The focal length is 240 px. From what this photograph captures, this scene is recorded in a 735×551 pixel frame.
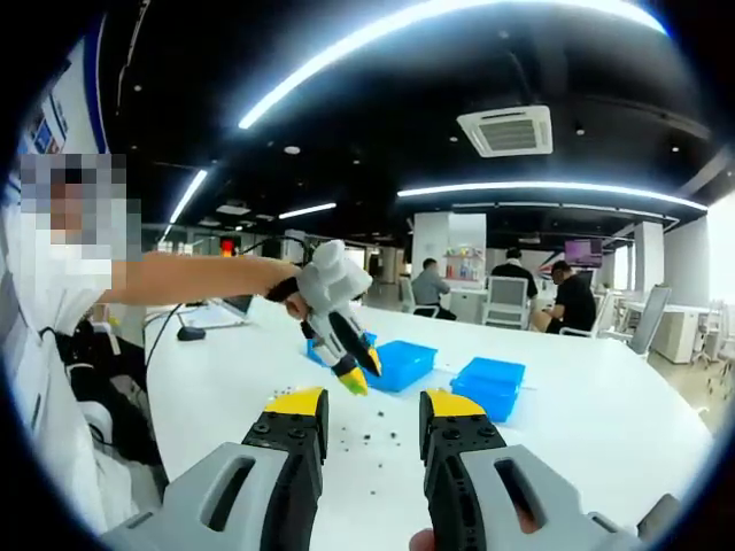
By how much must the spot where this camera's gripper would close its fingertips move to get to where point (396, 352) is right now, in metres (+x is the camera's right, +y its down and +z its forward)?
(0.050, 0.136, 0.467)

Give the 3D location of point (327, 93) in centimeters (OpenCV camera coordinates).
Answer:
(-44.8, -184.2, 188.7)

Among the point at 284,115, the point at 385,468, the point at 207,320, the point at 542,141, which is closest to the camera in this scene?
the point at 385,468

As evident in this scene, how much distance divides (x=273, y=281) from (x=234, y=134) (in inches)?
132.98

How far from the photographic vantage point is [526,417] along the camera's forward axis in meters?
0.31

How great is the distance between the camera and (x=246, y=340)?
66.0cm

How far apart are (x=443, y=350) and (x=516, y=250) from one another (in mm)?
2350

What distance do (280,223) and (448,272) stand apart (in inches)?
146.21

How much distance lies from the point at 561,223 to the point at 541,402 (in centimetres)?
552.2

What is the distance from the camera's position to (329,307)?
285 mm

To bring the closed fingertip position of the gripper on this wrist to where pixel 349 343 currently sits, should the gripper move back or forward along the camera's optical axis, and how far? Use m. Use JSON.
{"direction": "forward", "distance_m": 0.200}

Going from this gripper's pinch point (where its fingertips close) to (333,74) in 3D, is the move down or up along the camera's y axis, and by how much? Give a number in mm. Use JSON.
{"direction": "up", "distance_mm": 1911}

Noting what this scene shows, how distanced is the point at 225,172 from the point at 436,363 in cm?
456.3

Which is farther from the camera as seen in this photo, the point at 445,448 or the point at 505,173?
the point at 505,173

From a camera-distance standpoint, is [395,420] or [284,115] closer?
[395,420]

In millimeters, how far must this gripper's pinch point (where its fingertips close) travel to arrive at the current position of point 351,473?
199

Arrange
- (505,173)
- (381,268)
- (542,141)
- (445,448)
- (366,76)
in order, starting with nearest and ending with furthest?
(445,448) < (366,76) < (542,141) < (505,173) < (381,268)

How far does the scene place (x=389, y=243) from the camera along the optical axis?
16.296 feet

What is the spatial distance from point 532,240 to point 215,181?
668.8cm

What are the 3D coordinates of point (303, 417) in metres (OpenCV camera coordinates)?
(-0.026, 0.053, 0.079)

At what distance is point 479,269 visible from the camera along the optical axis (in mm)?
3812

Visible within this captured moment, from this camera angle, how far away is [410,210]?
483.9 cm

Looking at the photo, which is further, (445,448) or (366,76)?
(366,76)

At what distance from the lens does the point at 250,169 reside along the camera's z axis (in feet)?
11.44

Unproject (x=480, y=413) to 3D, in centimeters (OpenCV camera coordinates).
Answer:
(4.2, 5.4, 7.8)

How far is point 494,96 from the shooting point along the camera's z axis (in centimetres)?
157.9

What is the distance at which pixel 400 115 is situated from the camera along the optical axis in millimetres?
2178
